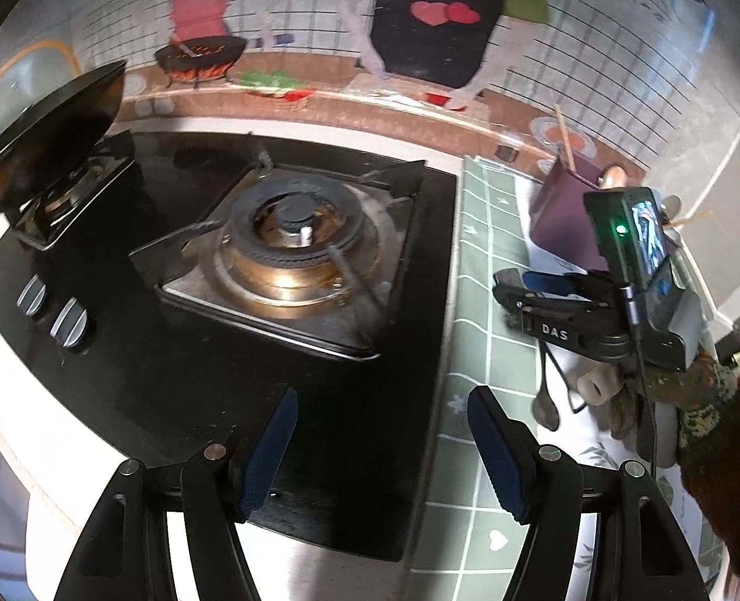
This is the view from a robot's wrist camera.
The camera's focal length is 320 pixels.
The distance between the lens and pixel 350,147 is 397 mm.
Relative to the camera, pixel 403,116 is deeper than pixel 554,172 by 103 mm.
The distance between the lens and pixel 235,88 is 404 mm.
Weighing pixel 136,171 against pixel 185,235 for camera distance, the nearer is pixel 185,235.
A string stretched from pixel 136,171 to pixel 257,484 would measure 465 mm.
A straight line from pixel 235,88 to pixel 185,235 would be 375 mm long.
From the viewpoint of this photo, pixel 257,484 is 71 mm away.
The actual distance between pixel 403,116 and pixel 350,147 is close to 94 mm.
